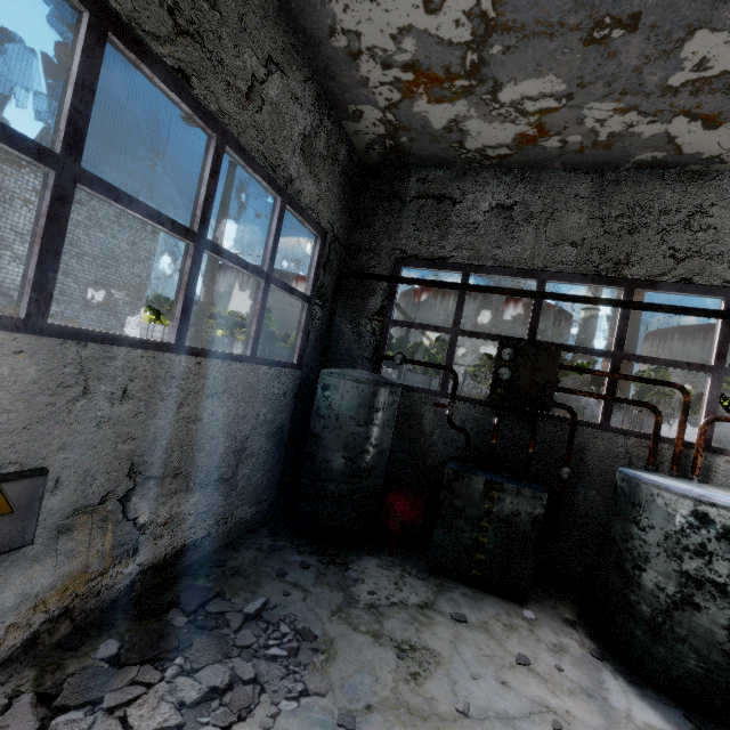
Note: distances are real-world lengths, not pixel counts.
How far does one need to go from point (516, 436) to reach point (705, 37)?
5314mm

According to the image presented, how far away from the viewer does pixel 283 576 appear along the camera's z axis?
469 cm

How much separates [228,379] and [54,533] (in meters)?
2.22

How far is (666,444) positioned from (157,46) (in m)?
7.85

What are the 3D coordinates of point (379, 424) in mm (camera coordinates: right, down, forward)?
(226, 950, 5793)

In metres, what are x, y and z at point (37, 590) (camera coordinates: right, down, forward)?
(-2.64, 1.82, 2.94)

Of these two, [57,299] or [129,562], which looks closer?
[129,562]

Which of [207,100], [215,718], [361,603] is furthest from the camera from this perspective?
[361,603]

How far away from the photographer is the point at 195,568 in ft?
14.7

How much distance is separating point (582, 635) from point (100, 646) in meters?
5.43

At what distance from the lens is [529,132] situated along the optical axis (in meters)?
5.64

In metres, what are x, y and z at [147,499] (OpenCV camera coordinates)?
(-2.27, 1.40, 3.82)

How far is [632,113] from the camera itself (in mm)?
4918

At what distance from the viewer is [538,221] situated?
6.37m

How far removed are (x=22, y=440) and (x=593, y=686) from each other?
5816 millimetres

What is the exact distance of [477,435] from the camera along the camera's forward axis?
641cm

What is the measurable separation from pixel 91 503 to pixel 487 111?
270 inches

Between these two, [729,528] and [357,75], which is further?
[357,75]

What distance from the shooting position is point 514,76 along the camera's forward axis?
4715 mm

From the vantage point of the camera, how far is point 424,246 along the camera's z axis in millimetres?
6957

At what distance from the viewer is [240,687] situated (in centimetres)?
304

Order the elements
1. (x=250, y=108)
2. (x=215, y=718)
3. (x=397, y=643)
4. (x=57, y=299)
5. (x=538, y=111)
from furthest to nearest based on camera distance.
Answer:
(x=57, y=299)
(x=538, y=111)
(x=250, y=108)
(x=397, y=643)
(x=215, y=718)

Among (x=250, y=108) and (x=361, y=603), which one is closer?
(x=250, y=108)
